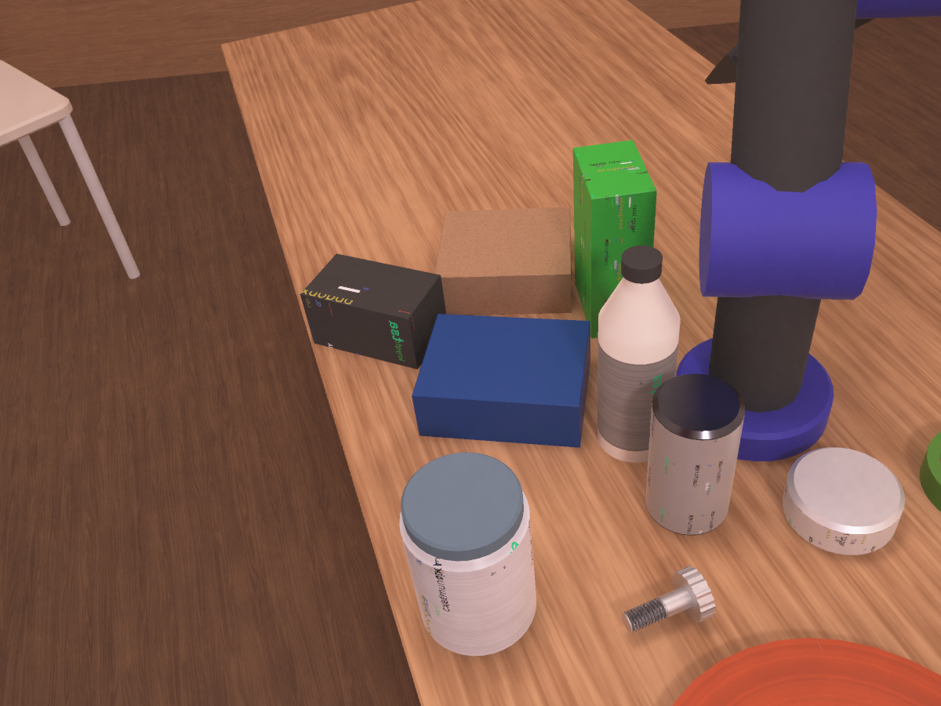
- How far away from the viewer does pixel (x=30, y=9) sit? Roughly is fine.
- 113 in
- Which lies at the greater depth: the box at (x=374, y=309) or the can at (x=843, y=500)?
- The box
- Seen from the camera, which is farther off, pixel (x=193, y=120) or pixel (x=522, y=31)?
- Pixel (x=193, y=120)
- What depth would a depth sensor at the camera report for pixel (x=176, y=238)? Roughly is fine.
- 89 in
